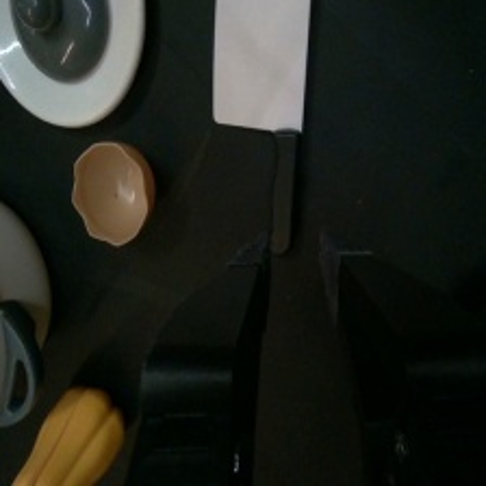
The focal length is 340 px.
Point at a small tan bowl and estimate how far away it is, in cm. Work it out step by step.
Pixel: (109, 187)
Edge pixels: (72, 194), (155, 194)
Size in the image = 155 − 72 = 83 px
Physical size ≈ 4.5 cm
Depth = focal length × physical size ÷ size in the image = 340 × 4.5 ÷ 83 = 18.4 cm
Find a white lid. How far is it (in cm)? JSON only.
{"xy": [66, 9], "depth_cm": 18.4}
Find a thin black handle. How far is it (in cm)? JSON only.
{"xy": [278, 183], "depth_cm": 20.3}
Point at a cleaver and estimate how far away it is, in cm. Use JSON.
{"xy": [265, 29], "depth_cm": 19.1}
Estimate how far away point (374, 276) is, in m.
0.100
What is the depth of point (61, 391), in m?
0.251
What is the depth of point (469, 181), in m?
0.191
